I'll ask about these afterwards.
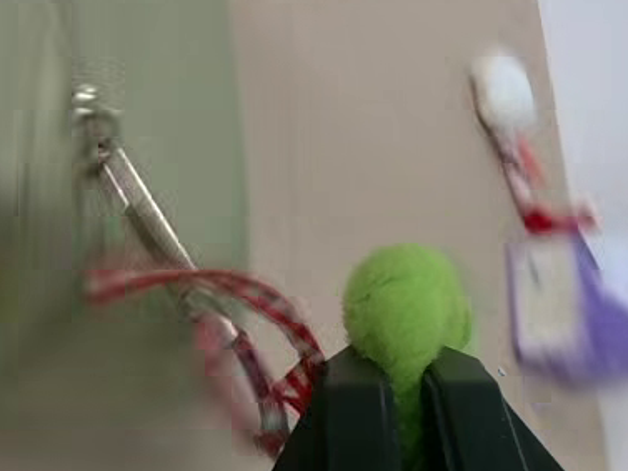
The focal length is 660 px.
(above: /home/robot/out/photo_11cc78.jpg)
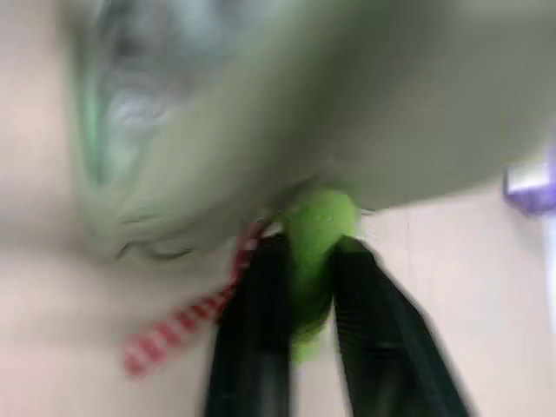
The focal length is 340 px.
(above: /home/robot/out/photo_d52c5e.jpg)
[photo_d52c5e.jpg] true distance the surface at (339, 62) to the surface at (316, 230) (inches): 1.9
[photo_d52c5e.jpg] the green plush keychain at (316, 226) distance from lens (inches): 3.4
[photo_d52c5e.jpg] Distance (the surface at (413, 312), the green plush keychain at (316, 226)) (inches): 1.2
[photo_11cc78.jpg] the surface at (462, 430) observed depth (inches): 2.7
